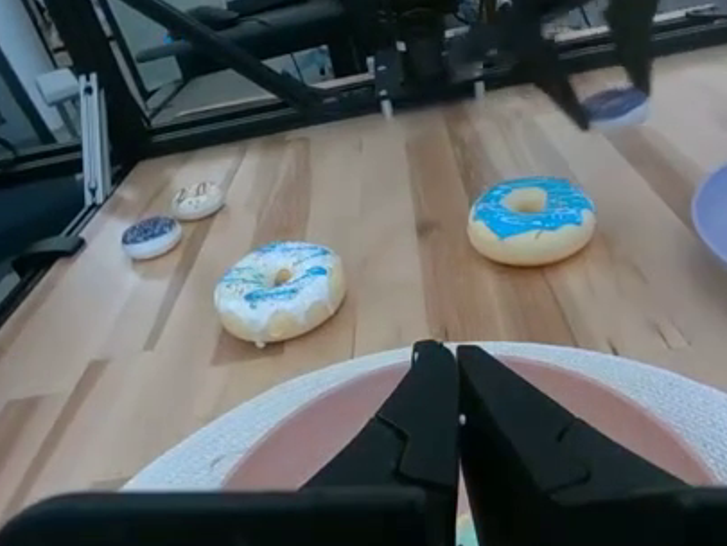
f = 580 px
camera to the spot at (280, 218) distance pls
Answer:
It's roughly 20.2 in from the lens.
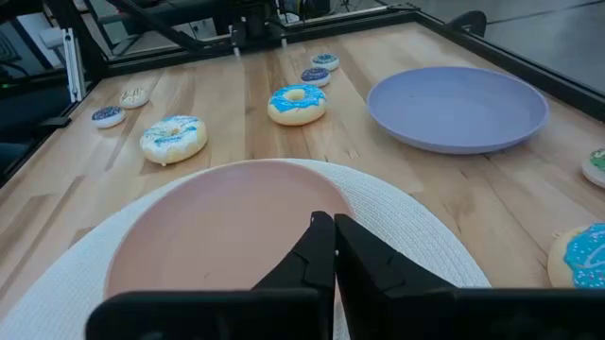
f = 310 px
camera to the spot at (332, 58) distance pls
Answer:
It's roughly 23.0 in from the lens.
